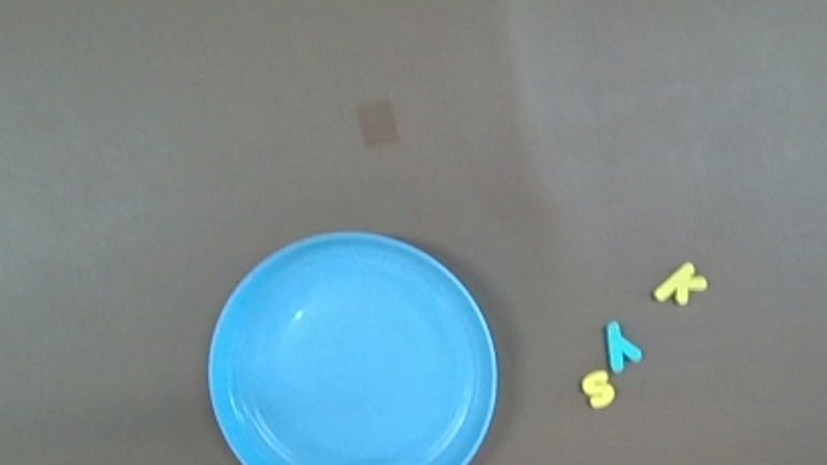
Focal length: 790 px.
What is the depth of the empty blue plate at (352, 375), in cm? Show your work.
Real size: about 19.9 cm
Edges: (209, 376), (498, 376)
Size in the image = 498 - 209 = 289 px
Depth = focal length * real size / size in the image = 790 * 19.9 / 289 = 54.4 cm
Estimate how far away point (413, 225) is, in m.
0.550
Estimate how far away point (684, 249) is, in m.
0.555
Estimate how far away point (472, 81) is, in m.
0.537
